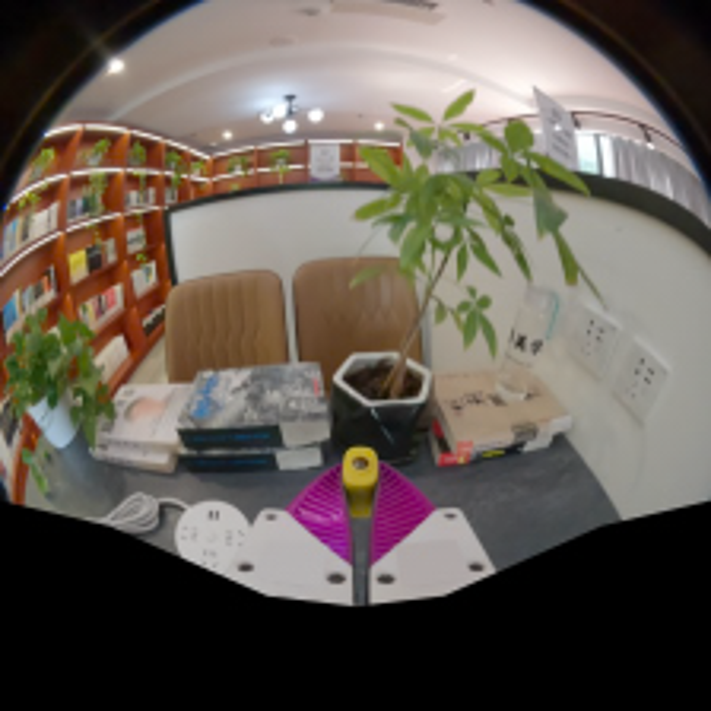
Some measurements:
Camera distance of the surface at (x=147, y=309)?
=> Approx. 2420 mm.
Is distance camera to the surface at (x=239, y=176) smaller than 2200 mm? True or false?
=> False.
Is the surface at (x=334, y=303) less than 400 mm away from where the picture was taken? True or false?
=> False.
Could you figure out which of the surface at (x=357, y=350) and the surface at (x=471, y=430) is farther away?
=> The surface at (x=357, y=350).
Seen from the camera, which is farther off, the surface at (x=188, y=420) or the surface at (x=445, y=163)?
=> The surface at (x=445, y=163).
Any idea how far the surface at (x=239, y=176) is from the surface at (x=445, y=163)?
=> Approx. 3215 mm.
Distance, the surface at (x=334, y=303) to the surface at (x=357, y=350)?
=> Approx. 176 mm.
